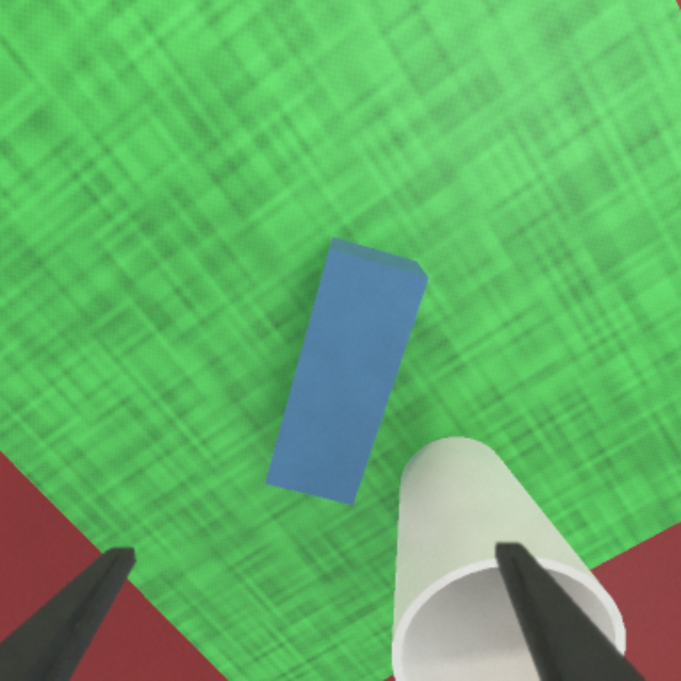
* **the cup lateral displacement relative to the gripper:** 4 cm to the right
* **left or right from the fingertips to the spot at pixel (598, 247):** right
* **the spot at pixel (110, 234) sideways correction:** 9 cm to the left
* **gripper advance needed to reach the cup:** 5 cm
